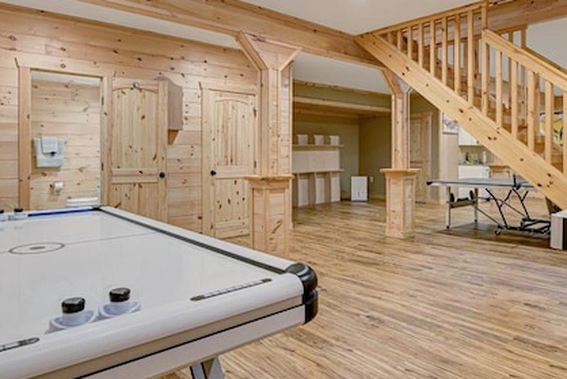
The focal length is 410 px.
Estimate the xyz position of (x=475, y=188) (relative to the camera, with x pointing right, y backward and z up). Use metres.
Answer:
(2.95, -6.15, 0.03)

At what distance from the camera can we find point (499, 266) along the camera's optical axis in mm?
4022

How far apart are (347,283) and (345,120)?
7.17m

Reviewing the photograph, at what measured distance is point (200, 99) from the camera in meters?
5.05

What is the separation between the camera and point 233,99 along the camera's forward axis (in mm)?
5338

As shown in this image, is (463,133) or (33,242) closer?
(33,242)

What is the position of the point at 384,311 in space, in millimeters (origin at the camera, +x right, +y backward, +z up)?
(725, -2966, -858)

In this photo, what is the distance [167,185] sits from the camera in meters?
4.86

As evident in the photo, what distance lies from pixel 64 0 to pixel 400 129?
4.01 meters

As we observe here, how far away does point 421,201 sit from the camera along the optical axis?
910 cm

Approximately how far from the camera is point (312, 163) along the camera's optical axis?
9.01 m

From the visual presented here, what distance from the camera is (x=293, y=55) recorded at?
4.19 metres

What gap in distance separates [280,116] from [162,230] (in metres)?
2.57

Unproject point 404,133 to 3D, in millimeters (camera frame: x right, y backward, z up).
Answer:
(1628, -5350, 751)

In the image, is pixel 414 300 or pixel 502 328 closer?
pixel 502 328

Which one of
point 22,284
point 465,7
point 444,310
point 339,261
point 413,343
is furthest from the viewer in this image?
point 339,261

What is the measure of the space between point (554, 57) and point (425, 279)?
434cm

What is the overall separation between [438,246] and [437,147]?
4.73 metres

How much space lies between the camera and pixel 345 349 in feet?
7.95

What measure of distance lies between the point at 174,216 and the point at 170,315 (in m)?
4.26

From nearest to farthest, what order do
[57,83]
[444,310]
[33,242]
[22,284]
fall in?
[22,284] → [33,242] → [444,310] → [57,83]

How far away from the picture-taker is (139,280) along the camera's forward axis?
1136 mm

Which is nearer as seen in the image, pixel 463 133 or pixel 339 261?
pixel 339 261
